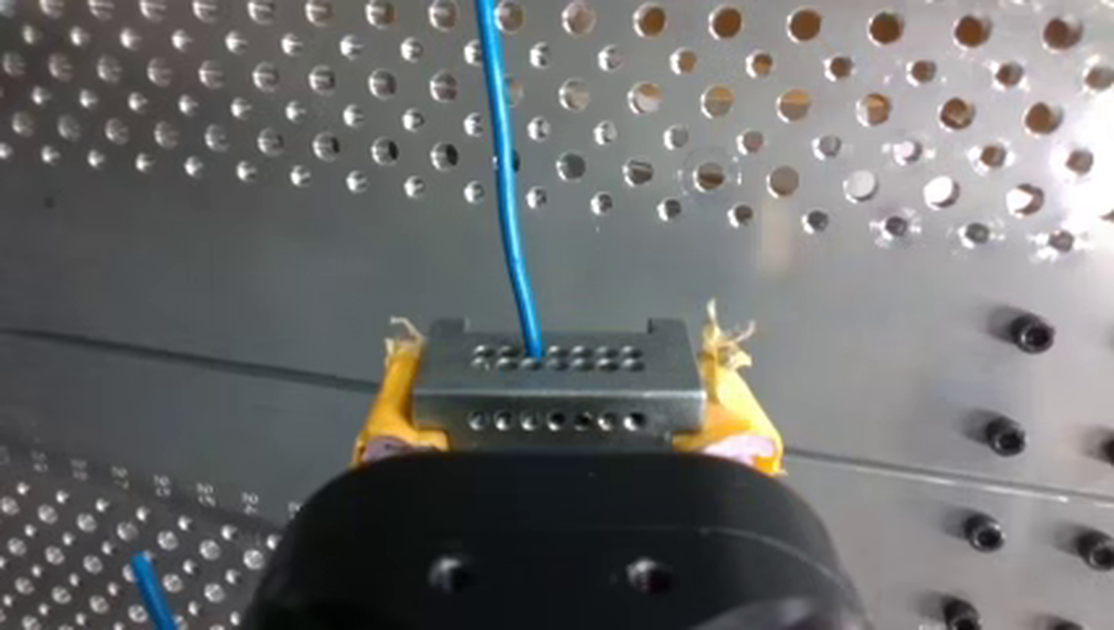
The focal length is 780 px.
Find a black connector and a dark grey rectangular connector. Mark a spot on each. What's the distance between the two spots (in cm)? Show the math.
Black connector: pixel (1007, 439), depth ~ 22.0 cm
Dark grey rectangular connector: pixel (608, 395), depth ~ 11.5 cm
Gap in the image plane ~ 12.0 cm
Depth gap = 22.0 - 11.5 = 10.5 cm
Distance = sqrt(gap in the image plane**2 + depth gap**2) = sqrt(12.0**2 + 10.5**2) = 15.9 cm
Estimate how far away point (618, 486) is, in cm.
8.3
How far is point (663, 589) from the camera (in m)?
0.074
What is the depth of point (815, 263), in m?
0.221
